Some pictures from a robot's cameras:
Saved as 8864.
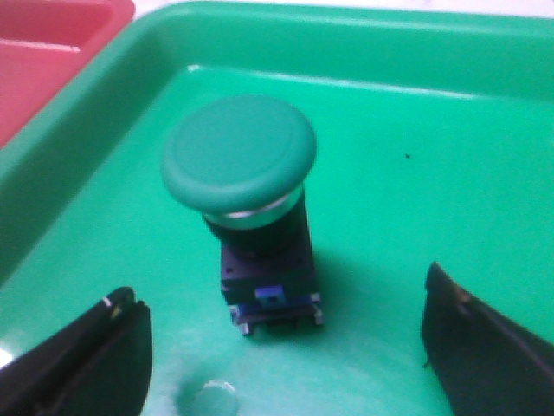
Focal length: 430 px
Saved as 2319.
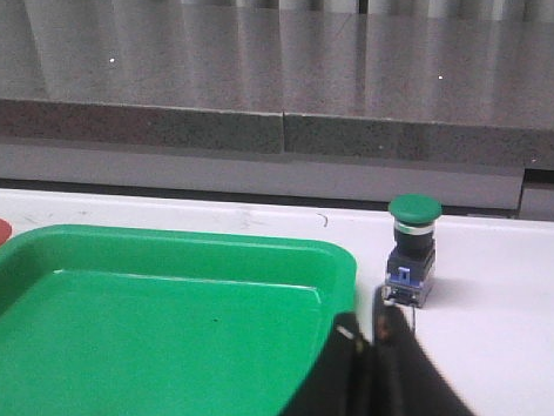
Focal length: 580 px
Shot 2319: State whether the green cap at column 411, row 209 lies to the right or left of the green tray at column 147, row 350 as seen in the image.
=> right
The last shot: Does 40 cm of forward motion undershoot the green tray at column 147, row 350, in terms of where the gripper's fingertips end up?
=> no
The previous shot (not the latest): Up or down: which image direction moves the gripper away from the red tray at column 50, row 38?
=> down
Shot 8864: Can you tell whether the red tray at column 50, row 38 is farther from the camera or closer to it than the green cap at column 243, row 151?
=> farther
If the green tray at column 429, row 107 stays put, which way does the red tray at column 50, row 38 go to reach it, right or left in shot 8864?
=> right
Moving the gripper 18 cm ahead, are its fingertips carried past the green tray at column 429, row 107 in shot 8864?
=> yes
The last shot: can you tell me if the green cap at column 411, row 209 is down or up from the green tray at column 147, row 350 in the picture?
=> up
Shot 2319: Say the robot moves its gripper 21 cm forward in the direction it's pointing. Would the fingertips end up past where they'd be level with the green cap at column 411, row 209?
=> no
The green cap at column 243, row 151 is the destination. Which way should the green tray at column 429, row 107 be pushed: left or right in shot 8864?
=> left
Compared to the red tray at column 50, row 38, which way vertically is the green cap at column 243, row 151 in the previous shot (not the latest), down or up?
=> down
